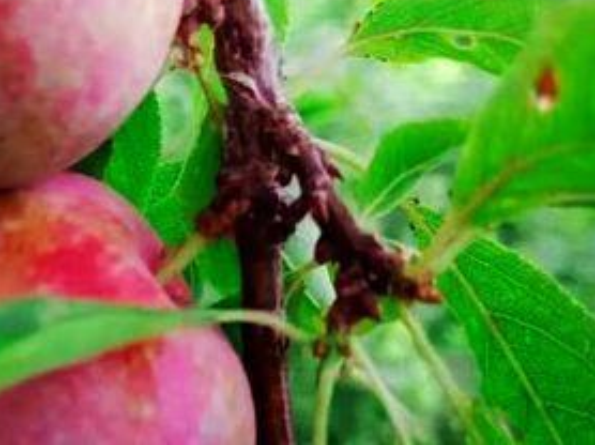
The real-world distance between the green plant stem at (264, 321) and the green leaf at (459, 18) is approximately 2.5 in.
Looking at the green plant stem at (264, 321) and the green leaf at (459, 18), what sits nearer the lens is the green plant stem.
